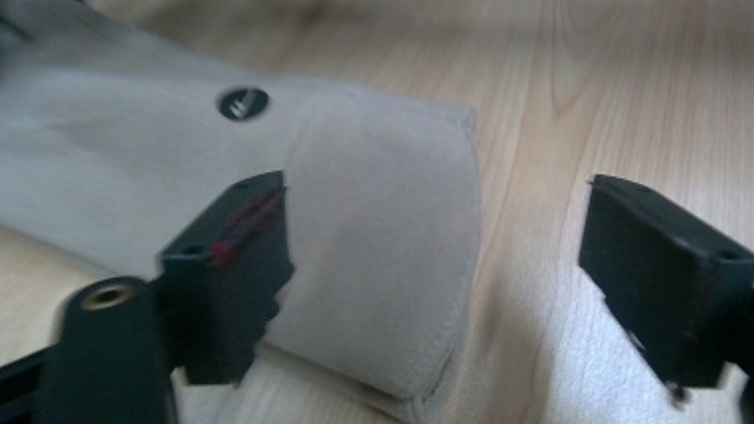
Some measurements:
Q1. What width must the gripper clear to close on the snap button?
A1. Side to side, the width of the snap button is about 1.2 centimeters.

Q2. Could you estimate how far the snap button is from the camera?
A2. The distance between the lens and the snap button is 10.7 centimeters.

